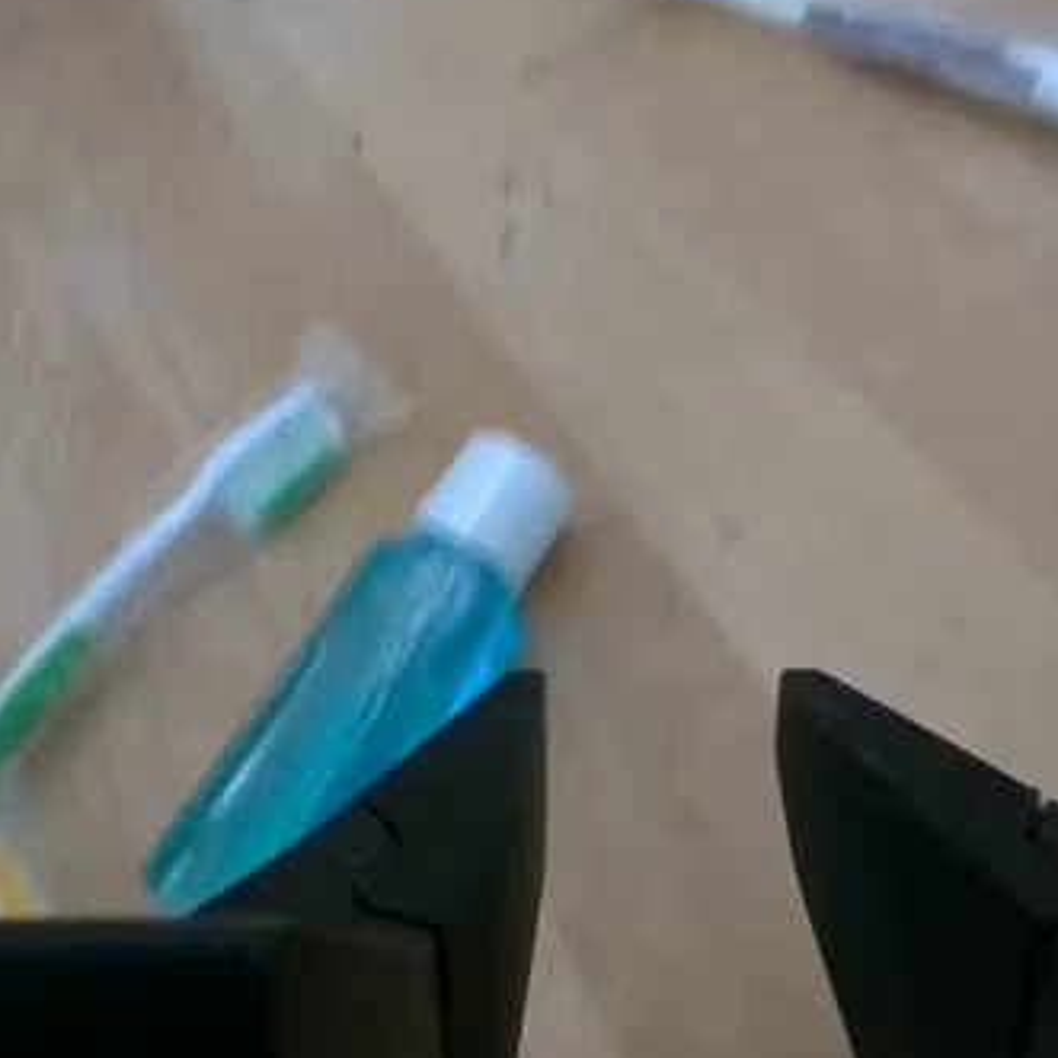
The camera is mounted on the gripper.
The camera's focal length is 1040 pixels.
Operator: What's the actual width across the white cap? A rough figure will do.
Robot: About 2 cm.
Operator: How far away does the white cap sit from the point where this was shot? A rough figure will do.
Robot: About 17 cm.
